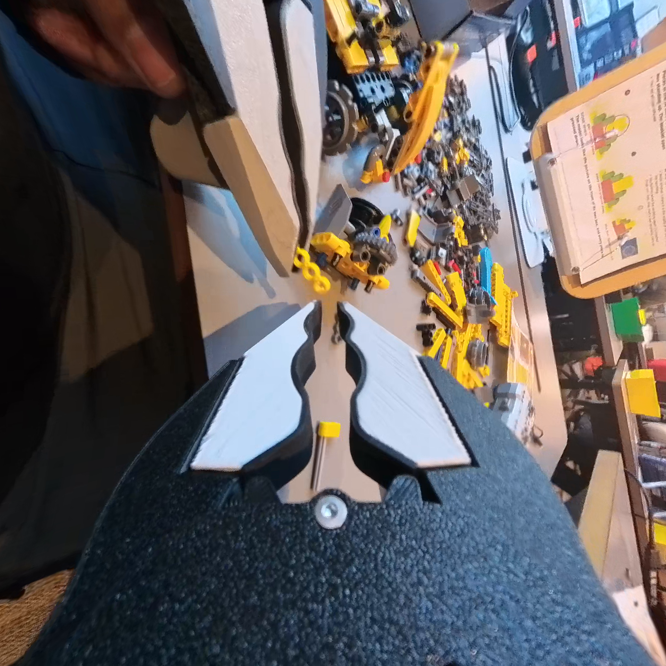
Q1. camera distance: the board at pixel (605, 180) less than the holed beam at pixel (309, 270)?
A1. No

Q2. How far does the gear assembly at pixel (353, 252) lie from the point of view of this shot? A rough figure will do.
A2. Roughly 17 cm from the viewpoint.

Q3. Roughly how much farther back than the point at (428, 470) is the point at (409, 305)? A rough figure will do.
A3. Around 20 cm, I think.

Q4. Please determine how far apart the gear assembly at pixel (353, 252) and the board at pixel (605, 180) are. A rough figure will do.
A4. I get 55 cm.

